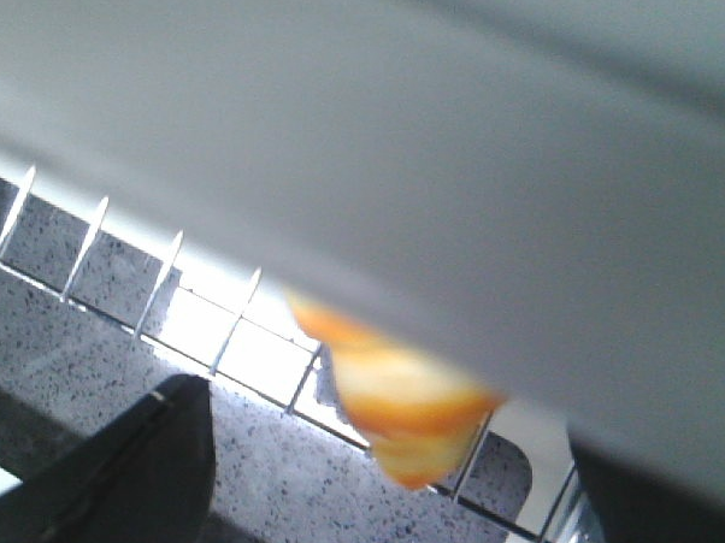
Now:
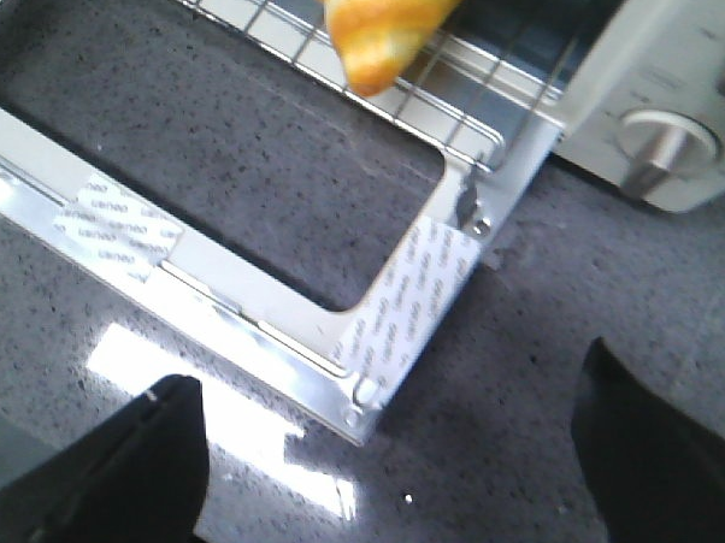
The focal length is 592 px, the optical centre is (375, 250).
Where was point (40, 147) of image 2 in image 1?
out of view
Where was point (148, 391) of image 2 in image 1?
on the gripper
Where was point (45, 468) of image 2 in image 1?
on the gripper
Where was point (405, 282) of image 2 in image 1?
out of view
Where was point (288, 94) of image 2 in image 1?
hidden
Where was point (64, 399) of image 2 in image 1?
out of view
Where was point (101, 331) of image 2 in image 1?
out of view
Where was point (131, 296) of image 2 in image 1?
out of view
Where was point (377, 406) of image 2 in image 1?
out of view
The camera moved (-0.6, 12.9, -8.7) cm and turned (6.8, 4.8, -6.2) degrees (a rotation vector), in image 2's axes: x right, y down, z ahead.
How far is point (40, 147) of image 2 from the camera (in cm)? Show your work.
In image 1: out of view, so can't triangulate
Estimated depth ≈ 26.2 cm
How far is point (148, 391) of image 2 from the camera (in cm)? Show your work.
In image 1: it moves with the camera, so can't triangulate
Estimated depth ≈ 10.4 cm
